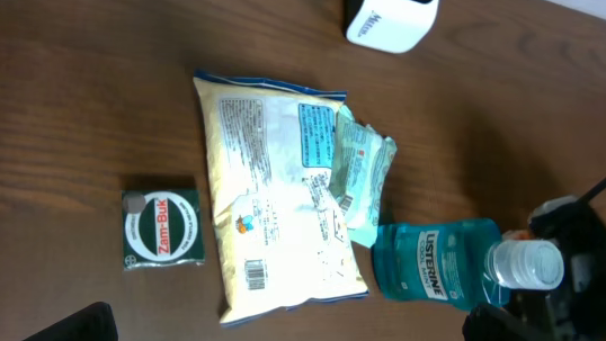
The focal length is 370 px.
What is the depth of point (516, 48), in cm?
52.0
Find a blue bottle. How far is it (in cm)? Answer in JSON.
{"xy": [436, 262], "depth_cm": 29.7}
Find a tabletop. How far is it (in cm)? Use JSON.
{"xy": [59, 127], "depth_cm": 29.9}
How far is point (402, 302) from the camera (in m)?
0.387
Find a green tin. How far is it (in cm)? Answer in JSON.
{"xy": [161, 229], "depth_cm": 29.1}
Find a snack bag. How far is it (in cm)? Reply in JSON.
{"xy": [273, 195], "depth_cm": 30.3}
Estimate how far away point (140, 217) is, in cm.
28.6
